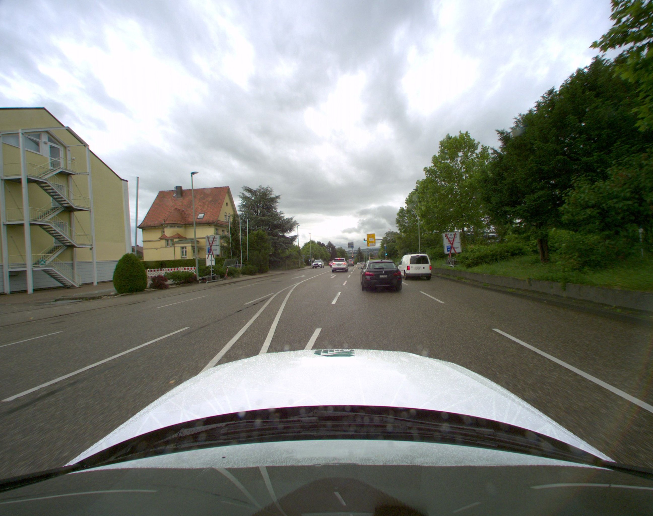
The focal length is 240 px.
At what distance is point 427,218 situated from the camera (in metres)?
23.0

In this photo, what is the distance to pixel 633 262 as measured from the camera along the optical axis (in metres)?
6.82

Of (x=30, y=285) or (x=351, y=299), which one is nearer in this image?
(x=351, y=299)

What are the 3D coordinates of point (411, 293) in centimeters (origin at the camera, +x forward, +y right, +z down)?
(1040, 342, 154)

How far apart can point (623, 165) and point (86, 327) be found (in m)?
15.4

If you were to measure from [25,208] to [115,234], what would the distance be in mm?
8608

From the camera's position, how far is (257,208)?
41.7 m

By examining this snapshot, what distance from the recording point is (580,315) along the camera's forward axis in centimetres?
612

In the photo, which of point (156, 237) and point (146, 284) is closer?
point (146, 284)

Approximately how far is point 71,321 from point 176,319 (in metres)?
3.77

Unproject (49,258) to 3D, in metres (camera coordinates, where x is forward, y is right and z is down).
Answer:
(19.16, -22.11, 0.15)

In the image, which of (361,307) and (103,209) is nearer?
(361,307)

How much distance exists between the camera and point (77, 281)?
22.0m

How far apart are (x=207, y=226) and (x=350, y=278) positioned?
116 ft

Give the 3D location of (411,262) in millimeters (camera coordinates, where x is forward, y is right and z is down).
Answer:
(16220, 5349, 412)

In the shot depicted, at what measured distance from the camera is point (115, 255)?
25557 mm

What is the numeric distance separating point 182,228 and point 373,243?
3983 cm

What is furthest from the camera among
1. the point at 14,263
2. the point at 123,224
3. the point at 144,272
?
the point at 123,224

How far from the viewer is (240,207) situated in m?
45.3

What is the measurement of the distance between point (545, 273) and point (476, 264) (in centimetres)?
666

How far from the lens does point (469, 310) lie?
6.84 metres

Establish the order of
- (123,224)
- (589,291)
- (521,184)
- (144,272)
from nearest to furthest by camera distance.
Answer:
(589,291) → (521,184) → (144,272) → (123,224)

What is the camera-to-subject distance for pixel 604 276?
22.0 ft
